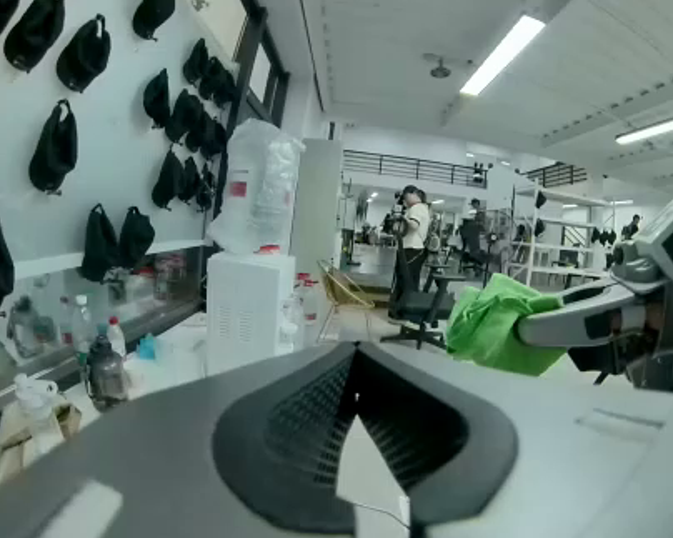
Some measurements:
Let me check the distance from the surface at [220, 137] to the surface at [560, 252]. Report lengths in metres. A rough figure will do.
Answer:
4.70
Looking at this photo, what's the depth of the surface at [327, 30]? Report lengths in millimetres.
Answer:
1742
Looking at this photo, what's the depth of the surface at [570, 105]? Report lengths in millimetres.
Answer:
2010
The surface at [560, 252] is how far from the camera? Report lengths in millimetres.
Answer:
3168
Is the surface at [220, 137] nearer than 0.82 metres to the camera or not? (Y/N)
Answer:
N
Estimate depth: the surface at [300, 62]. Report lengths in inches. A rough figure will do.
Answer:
79
